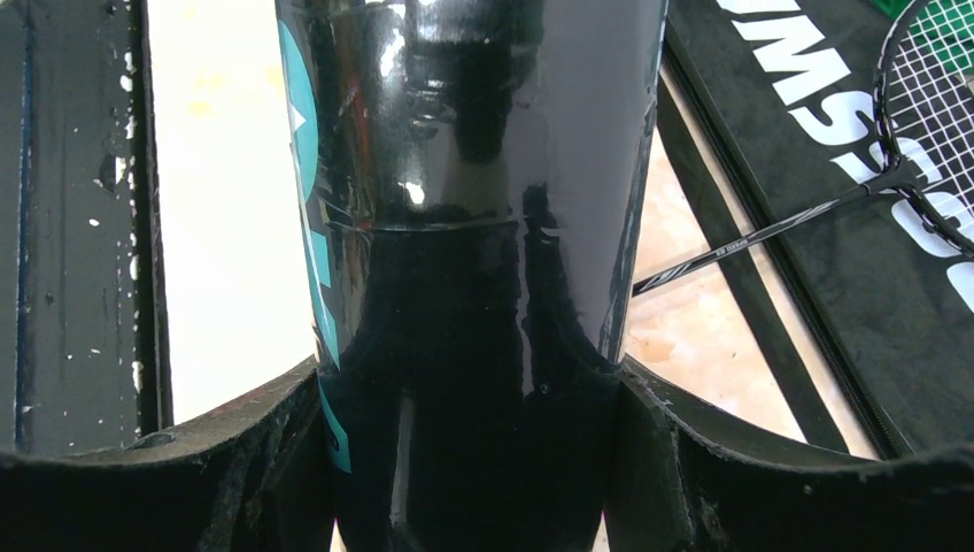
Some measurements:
(1) The racket would fall on which page of a book spread, right or left, if the image is printed mirrored?
Solution: left
(2) Suppose a person claims the racket is closer to the lens than the black tube. Is that person wrong or right?
Solution: wrong
(3) Suppose the robot is aiming for the black tube but is positioned above the racket by mistake. To fix this, should it move right or left?
Solution: left
(4) Stretching a string straight from the camera to each, which of the black tube or the racket needs more string?
Solution: the racket
